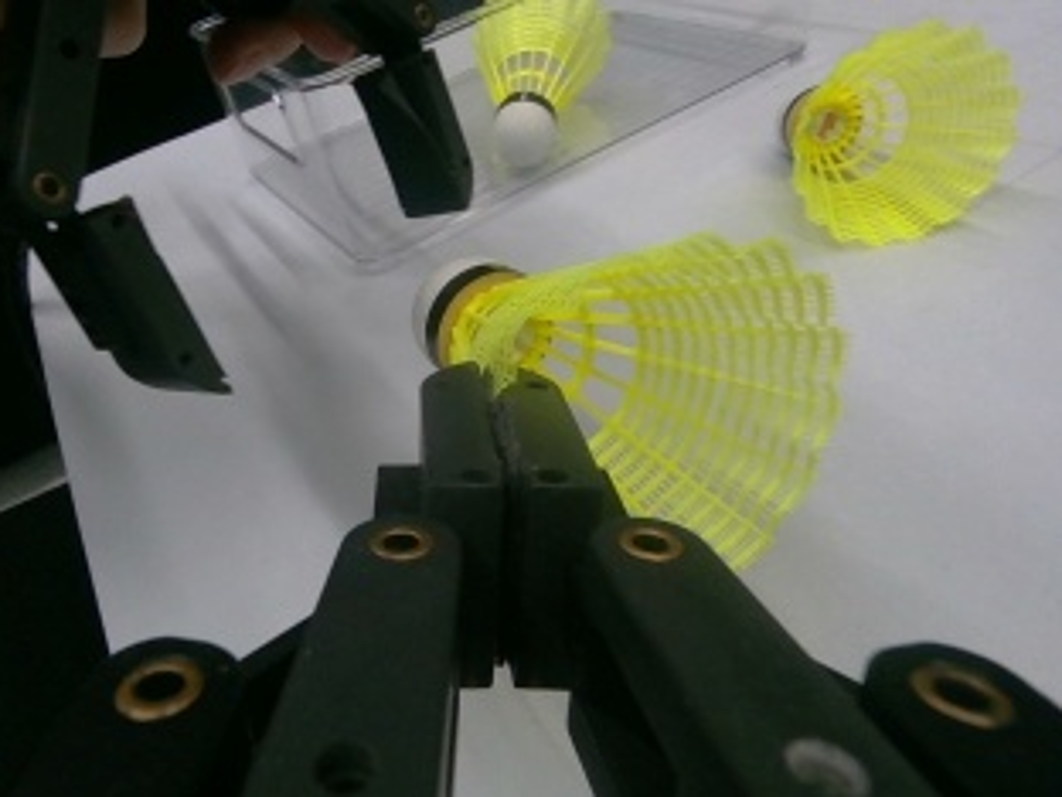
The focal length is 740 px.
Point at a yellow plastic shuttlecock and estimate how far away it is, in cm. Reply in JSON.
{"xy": [900, 131], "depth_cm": 24.1}
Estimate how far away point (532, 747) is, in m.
0.147
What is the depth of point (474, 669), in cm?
8.1
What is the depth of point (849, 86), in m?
0.229
